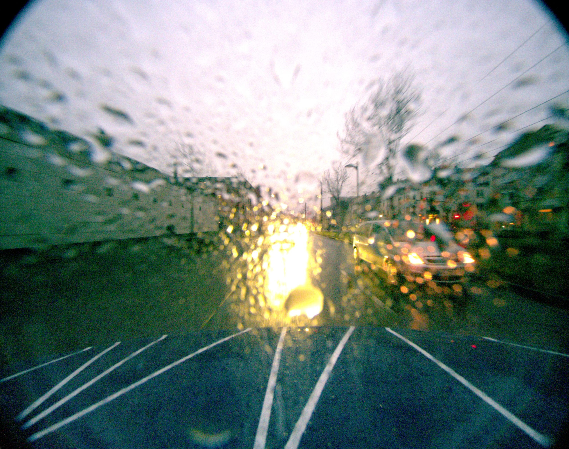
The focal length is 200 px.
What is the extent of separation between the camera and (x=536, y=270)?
18.7 feet

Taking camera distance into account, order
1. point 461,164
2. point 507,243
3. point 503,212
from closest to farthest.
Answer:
point 507,243 < point 461,164 < point 503,212

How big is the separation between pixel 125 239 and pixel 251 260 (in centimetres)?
1180

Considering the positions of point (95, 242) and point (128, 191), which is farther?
point (128, 191)

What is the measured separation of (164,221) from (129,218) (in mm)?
4332

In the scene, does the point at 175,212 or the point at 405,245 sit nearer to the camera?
the point at 405,245

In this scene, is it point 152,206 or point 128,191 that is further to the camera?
point 152,206

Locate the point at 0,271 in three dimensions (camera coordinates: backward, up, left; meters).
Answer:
(-6.39, -1.42, 9.10)

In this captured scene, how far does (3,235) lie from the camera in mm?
8570

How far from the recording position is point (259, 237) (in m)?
25.0

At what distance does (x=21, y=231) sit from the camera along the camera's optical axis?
30.1 feet

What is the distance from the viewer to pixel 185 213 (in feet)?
77.8

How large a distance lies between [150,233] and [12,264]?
10.6 m

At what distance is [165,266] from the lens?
7.59m

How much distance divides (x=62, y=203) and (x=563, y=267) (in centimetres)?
2141

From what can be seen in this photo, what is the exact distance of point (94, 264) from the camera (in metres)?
7.61

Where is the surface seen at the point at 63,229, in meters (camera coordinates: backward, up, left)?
(-10.88, -0.14, 12.10)

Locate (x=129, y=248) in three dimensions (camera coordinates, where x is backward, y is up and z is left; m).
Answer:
(-12.48, -1.35, 9.76)

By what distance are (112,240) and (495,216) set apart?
182 feet

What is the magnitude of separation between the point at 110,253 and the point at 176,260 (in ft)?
15.3

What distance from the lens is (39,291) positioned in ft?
15.7

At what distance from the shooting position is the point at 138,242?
16.1 metres

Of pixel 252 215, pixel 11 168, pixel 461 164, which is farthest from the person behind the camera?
pixel 252 215
